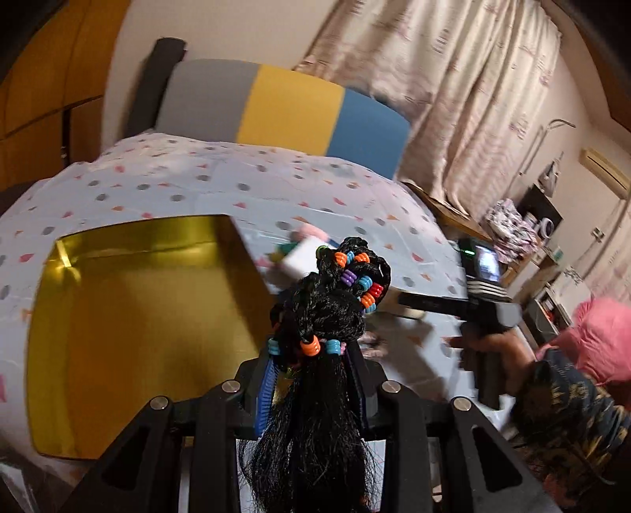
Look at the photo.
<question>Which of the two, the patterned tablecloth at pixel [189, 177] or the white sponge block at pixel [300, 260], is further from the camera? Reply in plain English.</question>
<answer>From the camera's viewpoint, the farther of the patterned tablecloth at pixel [189, 177] and the white sponge block at pixel [300, 260] is the patterned tablecloth.</answer>
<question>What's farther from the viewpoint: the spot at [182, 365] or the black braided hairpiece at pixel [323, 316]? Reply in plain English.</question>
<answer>In this photo, of the spot at [182, 365] and the black braided hairpiece at pixel [323, 316], the more distant one is the spot at [182, 365].</answer>
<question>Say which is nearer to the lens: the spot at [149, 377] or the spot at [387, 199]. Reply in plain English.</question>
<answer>Of the spot at [149, 377] and the spot at [387, 199], nearest the camera position is the spot at [149, 377].</answer>
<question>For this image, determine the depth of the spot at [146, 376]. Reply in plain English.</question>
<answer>The distance from the camera to the spot at [146, 376] is 7.2 inches.</answer>
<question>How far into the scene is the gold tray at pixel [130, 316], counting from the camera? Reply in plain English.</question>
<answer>The gold tray at pixel [130, 316] has a depth from the camera of 8.7 inches.</answer>
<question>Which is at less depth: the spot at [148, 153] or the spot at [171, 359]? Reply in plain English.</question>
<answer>Between the spot at [148, 153] and the spot at [171, 359], the lens is nearest to the spot at [171, 359].</answer>
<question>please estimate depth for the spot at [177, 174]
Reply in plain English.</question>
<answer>The spot at [177, 174] has a depth from the camera of 18.6 inches.</answer>
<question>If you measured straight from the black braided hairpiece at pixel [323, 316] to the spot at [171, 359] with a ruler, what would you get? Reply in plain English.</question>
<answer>The 3D distance between the black braided hairpiece at pixel [323, 316] and the spot at [171, 359] comes to 7.5 inches.</answer>
